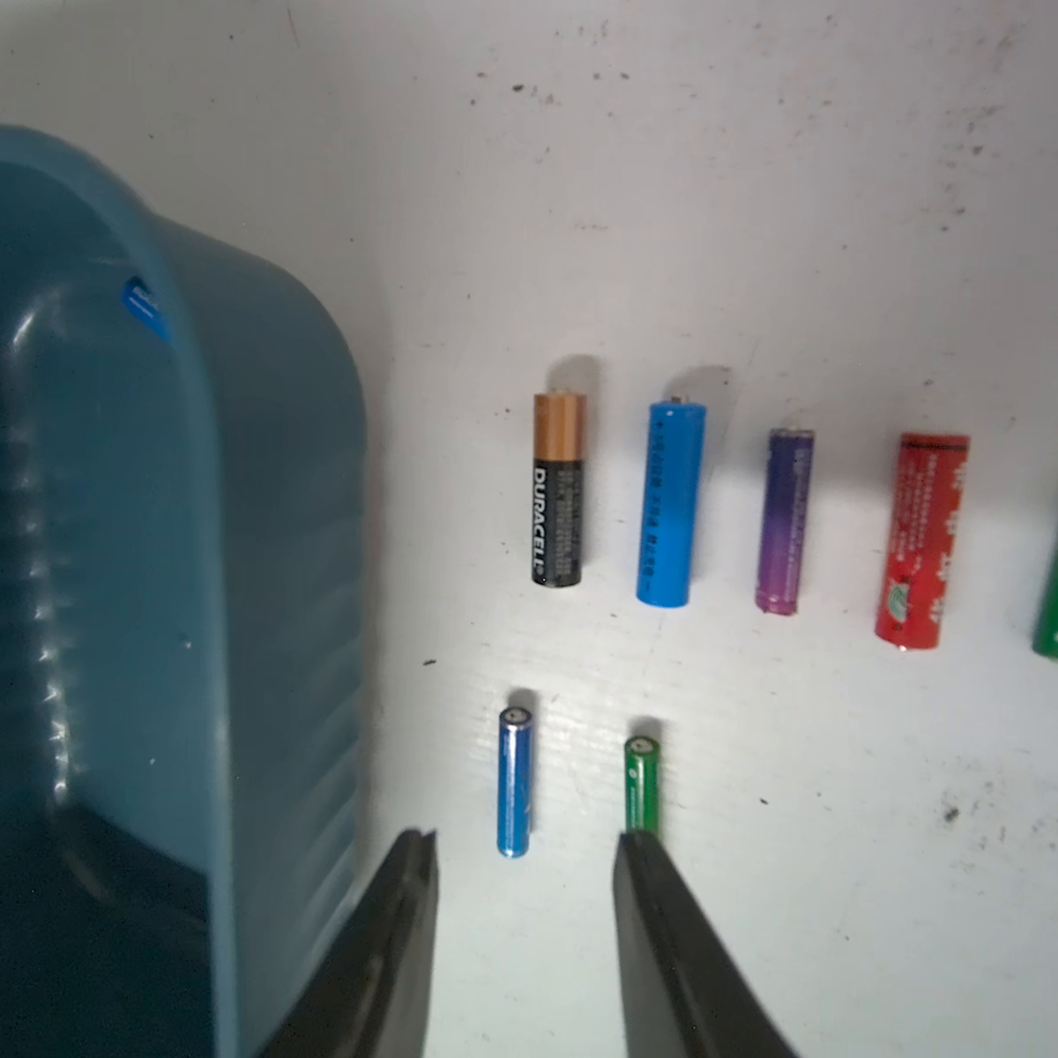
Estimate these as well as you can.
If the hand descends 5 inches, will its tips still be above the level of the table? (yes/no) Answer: No.
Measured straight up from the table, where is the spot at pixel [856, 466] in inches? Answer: 0.0
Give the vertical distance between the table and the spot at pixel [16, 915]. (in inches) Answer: 1.2
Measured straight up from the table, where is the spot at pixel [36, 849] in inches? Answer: 0.6
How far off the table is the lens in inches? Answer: 6.4
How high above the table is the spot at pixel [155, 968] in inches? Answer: 1.0
